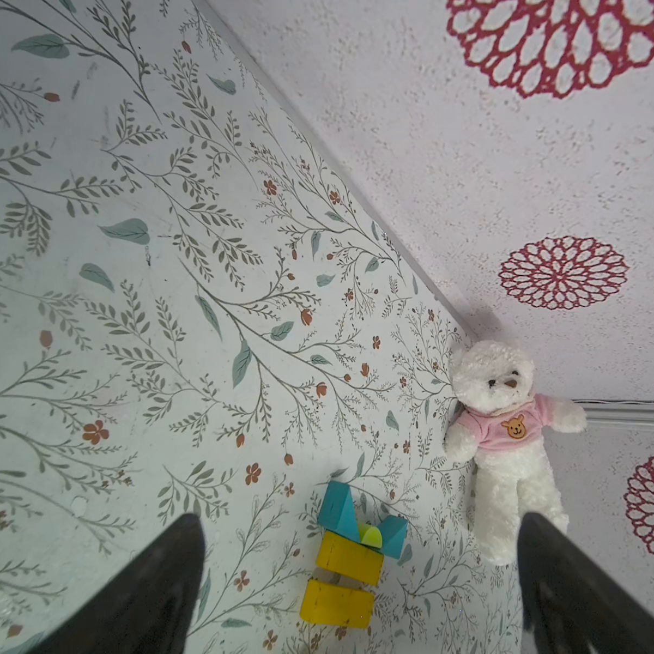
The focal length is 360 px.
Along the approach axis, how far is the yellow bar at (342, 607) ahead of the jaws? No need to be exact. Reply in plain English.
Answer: The gripper's remaining advance to be level with the yellow bar at (342, 607) is 15 centimeters.
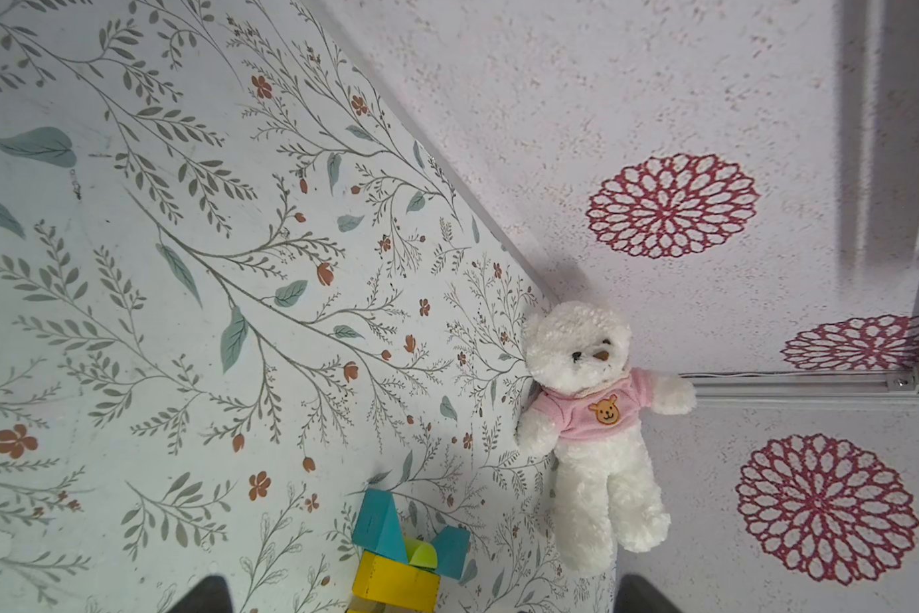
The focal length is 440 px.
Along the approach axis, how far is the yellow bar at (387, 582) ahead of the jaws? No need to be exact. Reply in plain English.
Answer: The gripper's remaining advance to be level with the yellow bar at (387, 582) is 17 centimeters.
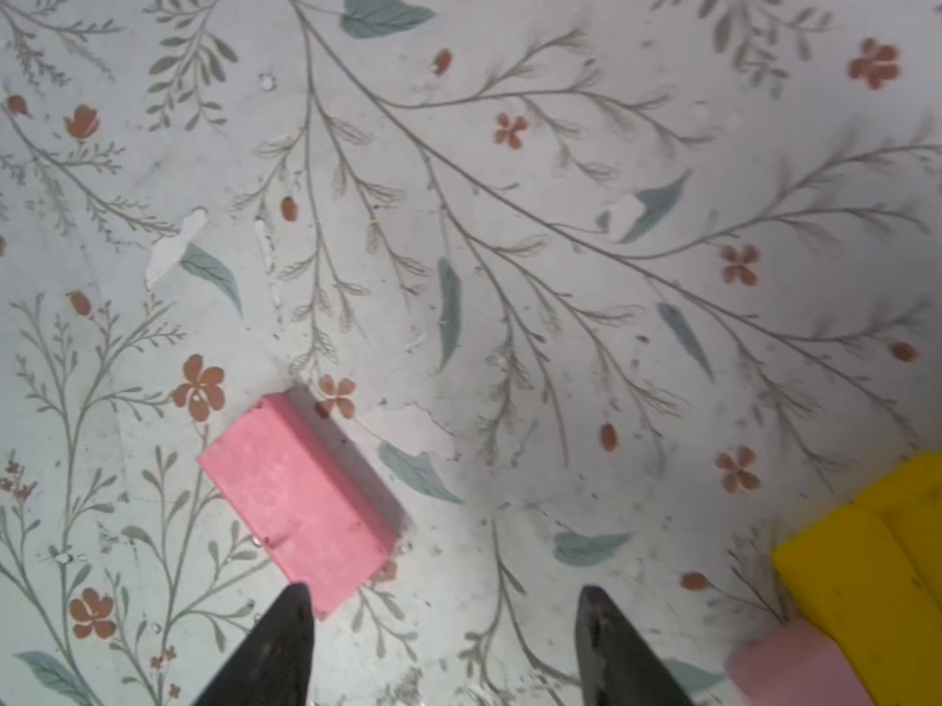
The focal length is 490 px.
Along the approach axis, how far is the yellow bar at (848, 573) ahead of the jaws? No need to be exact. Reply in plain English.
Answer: The gripper's remaining advance to be level with the yellow bar at (848, 573) is 4 centimeters.
